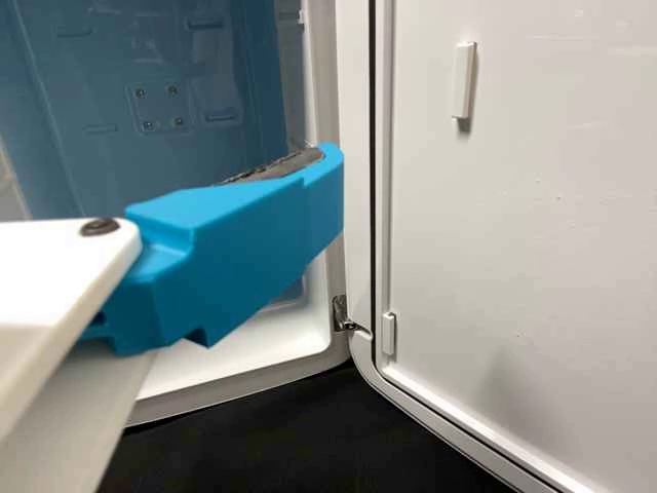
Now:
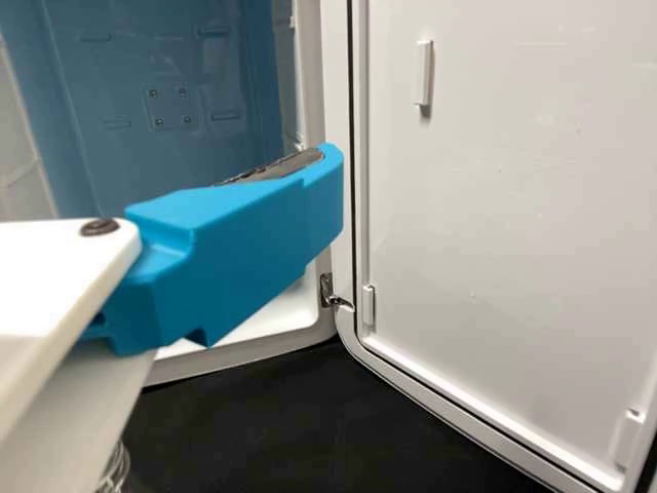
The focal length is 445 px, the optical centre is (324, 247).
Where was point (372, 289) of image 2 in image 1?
[393, 316]
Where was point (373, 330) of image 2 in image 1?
[393, 359]
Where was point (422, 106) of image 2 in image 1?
[460, 119]
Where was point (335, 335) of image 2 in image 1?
[349, 360]
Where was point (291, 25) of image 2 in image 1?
[299, 20]
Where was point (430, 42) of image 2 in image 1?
[473, 44]
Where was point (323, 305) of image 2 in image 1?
[336, 329]
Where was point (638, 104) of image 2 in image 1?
out of view
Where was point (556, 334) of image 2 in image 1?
[622, 386]
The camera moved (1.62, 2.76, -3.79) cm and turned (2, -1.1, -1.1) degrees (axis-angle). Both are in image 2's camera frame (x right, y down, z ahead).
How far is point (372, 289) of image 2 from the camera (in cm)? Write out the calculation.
In image 1: (393, 316)
Lens distortion: small
Corrected for the turn = (393, 316) rotated by (-2, 1.1, 1.1) degrees = (401, 334)
Parallax in y = 334 - 289 = 45 px
Pixels from centre = 334 - 247 = 87 px
Depth = (focal length * move down - pixels from centre * move ahead) / parallax = (445 * 2.76 - 87 * (-3.79)) / 45 = (1228.2 - (-329.73)) / 45 = 1557.93 / 45 = 34.6 cm
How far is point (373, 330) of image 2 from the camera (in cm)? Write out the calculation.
In image 1: (393, 359)
Lens distortion: small
Corrected for the turn = (393, 359) rotated by (-2, 1.1, 1.1) degrees = (400, 377)
Parallax in y = 377 - 330 = 47 px
Pixels from centre = 377 - 247 = 130 px
Depth = (focal length * move down - pixels from centre * move ahead) / parallax = (445 * 2.76 - 130 * (-3.79)) / 47 = (1228.2 - (-492.7)) / 47 = 1720.9 / 47 = 36.6 cm
